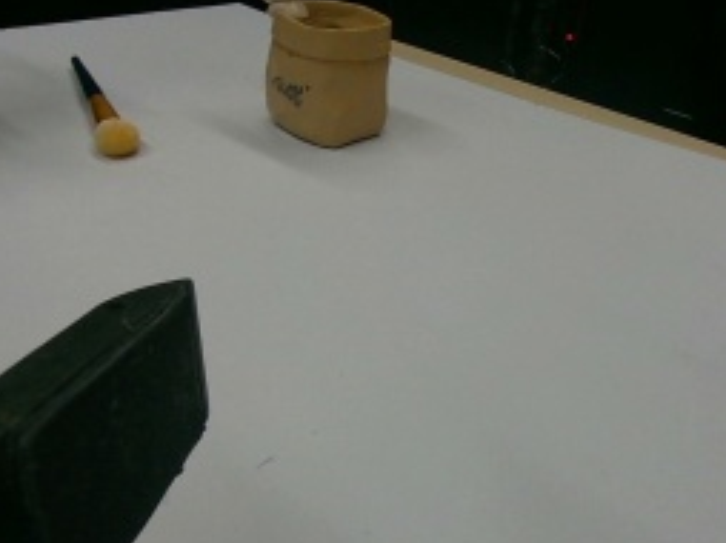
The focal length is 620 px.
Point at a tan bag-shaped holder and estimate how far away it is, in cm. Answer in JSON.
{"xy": [327, 67], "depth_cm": 37.7}
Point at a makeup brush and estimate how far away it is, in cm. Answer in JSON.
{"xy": [115, 135], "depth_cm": 36.4}
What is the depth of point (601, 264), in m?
0.32
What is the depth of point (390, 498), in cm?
19.3
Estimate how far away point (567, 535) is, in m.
0.19
